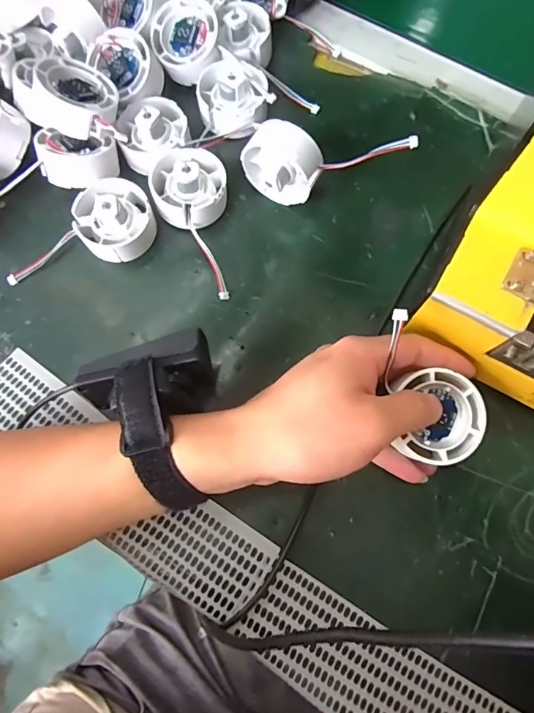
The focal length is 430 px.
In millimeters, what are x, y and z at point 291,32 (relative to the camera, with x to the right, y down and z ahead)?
(21, -275, 368)

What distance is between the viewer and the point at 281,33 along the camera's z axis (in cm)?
36.6

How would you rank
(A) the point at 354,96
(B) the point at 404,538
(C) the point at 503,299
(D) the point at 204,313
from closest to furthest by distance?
1. (C) the point at 503,299
2. (B) the point at 404,538
3. (D) the point at 204,313
4. (A) the point at 354,96

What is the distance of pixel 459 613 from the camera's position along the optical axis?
252 mm

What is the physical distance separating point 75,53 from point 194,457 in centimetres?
34.3

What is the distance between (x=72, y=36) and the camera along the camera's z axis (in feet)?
1.098

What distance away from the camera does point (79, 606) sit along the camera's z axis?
0.960 metres

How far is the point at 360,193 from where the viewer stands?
32.2cm

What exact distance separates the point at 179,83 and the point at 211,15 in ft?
0.175

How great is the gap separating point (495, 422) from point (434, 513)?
7.2 centimetres

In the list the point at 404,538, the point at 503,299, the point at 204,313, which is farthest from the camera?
the point at 204,313

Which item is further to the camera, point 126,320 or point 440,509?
point 126,320

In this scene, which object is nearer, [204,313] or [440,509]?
[440,509]

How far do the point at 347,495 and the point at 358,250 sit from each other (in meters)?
0.171

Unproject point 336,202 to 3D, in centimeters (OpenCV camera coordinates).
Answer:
(5.2, -11.4, 32.1)

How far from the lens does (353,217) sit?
0.319 m

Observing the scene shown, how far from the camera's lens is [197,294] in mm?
310

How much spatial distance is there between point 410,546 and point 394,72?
14.36 inches

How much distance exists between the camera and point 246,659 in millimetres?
389

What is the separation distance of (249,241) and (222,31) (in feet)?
0.582

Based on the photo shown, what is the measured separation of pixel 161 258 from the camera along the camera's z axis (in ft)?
1.064

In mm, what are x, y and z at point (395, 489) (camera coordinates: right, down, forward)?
(80, 82, 269)
